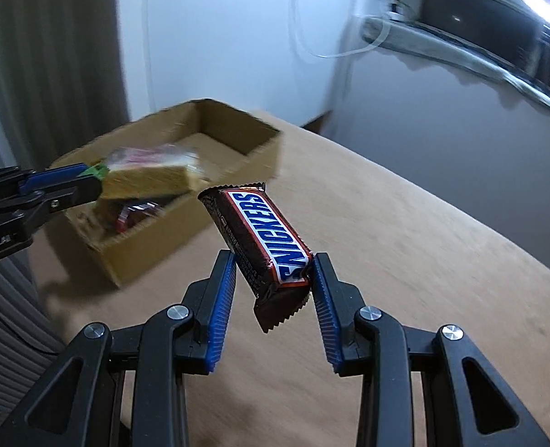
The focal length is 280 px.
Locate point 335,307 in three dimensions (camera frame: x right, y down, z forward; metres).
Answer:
(0.020, 0.028, 0.088)

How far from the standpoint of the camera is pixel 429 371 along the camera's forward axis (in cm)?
6.8

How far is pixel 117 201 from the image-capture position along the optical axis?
0.866ft

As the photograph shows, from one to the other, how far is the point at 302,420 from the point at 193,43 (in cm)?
45.9

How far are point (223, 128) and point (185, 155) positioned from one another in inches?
5.70

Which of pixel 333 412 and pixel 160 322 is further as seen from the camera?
pixel 333 412

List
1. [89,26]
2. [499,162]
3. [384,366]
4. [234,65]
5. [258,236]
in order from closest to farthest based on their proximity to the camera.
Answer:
[384,366]
[258,236]
[89,26]
[234,65]
[499,162]

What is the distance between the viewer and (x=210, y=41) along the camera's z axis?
352 mm

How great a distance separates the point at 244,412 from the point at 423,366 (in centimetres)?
16.3

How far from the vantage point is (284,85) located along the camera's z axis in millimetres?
572

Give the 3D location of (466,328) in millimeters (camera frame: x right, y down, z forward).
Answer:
(202, 118, 233)

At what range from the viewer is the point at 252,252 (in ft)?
0.368

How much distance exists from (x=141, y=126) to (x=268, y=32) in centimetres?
30.0

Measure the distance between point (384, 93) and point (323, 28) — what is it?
0.862 feet

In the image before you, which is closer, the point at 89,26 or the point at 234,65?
the point at 89,26

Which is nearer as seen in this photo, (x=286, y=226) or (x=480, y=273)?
(x=286, y=226)

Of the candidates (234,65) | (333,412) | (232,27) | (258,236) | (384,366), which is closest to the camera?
(384,366)

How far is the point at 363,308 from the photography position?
0.085 meters

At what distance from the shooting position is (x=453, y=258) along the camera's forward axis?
0.972ft

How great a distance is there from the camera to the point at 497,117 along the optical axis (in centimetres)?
52.2

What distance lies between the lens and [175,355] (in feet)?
0.221

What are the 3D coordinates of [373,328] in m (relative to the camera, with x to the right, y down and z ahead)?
(0.029, 0.031, 0.075)

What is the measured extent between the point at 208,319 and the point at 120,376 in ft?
0.117
